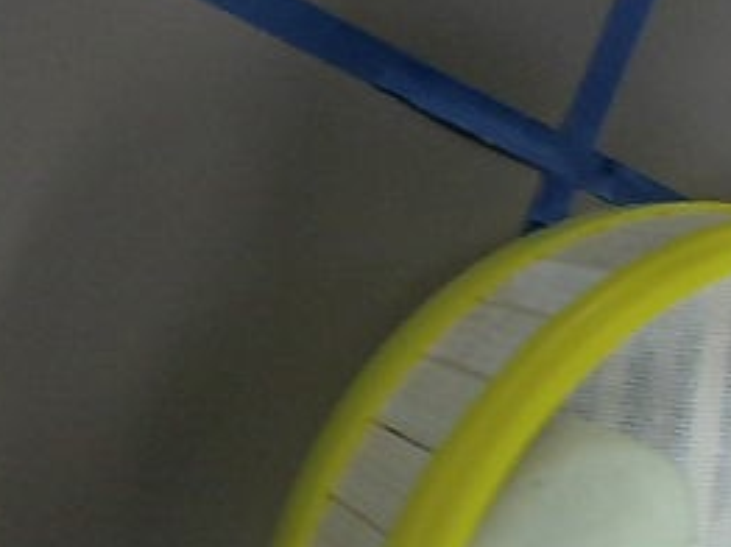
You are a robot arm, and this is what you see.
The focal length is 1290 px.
Operator: The spot at pixel <654, 305> or the spot at pixel <244, 294>: which one is nearer the camera?
Robot: The nearer one is the spot at pixel <654, 305>.
Operator: What's the distance from my viewpoint to the spot at pixel <185, 157>?
Robot: The camera is 26.5 centimeters from the spot at pixel <185, 157>.
Operator: Is the spot at pixel <553, 509> more than 40 centimeters from where the picture was taken? True or false?
Robot: false
Operator: Roughly how far is the spot at pixel <185, 157> from the spot at pixel <244, 294> in the actual scene?
Robot: It comes to 3.0 centimeters.
Operator: How far away does the spot at pixel <230, 185> sit from the point where this was shot?
Robot: The spot at pixel <230, 185> sits about 26.9 centimeters away.
Operator: How far does the camera sit from the spot at pixel <294, 252>?
Robot: About 27.5 centimeters from the camera.
Operator: Looking at this photo, what's the depth of the spot at pixel <258, 528>?
Robot: It's 27.7 centimeters away.
